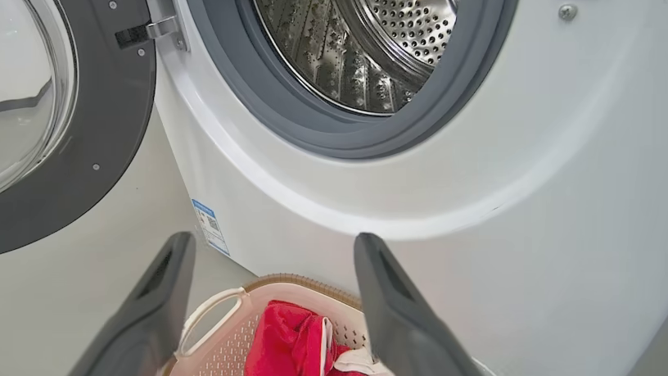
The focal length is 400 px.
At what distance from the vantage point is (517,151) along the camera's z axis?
0.981ft

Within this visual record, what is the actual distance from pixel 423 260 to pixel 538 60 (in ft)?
0.645

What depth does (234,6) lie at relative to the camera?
0.467 metres

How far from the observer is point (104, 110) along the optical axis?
0.448m

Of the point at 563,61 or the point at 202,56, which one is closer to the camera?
the point at 563,61

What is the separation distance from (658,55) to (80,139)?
20.29 inches

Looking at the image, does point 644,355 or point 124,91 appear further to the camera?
point 124,91

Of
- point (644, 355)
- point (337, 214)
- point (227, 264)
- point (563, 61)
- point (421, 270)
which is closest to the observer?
point (563, 61)

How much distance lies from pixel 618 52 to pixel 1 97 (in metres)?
0.521

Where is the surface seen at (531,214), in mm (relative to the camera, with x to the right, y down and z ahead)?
(133, 18, 300)

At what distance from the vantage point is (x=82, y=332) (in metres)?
0.601

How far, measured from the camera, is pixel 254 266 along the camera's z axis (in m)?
0.654

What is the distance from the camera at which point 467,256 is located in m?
0.357

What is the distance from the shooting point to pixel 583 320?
32.2 centimetres

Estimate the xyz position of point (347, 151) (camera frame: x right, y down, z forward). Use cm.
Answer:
(1.2, -3.5, 40.4)

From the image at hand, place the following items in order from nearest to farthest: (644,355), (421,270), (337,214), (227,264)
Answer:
(644,355) < (421,270) < (337,214) < (227,264)

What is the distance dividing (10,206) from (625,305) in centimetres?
59.3

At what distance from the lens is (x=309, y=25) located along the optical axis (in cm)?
59.6

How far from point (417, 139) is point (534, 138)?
0.090 metres

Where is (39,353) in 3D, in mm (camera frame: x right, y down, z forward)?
(-474, 272, 578)

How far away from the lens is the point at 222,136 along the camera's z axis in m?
0.525

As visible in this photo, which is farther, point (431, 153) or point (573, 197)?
point (431, 153)

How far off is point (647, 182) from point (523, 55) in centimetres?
9.8
